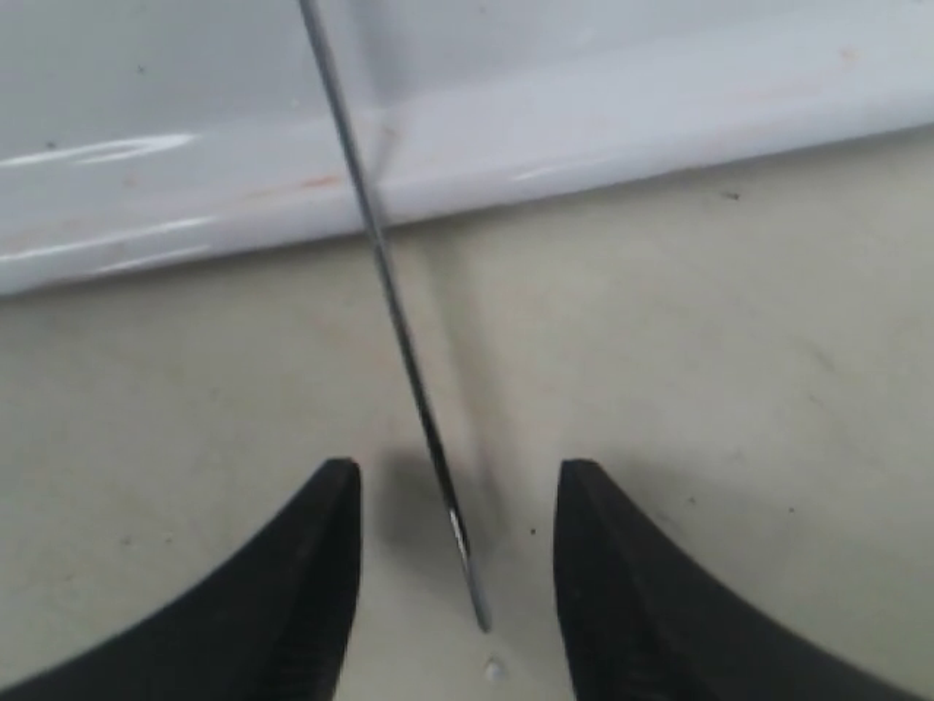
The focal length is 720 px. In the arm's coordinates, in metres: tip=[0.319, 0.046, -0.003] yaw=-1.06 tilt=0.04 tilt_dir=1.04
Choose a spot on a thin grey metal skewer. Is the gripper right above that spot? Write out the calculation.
Thin grey metal skewer: pixel (416, 380)
Going straight down, the gripper lands at: (462, 474)
Error right in the image ≈ -0.009 m
Error up in the image ≈ 0.017 m
Image right, in the arm's axes = (cos(yaw), sin(yaw)) = (cos(-1.06), sin(-1.06)) = (0.489, -0.872)
Image up, in the arm's axes = (-sin(yaw), cos(yaw)) = (0.872, 0.489)
Move = error right × image right + error up × image up = -0.009 × (0.489, -0.872) + 0.017 × (0.872, 0.489) = (0.010, 0.016) m
New position = tip + move = (0.319, 0.046) + (0.010, 0.016) = (0.329, 0.062) m
Distance to move = √(0.010² + 0.016²) = 0.019 m
Lined up (within 0.02 m)? 0.019 < 0.02, so yes
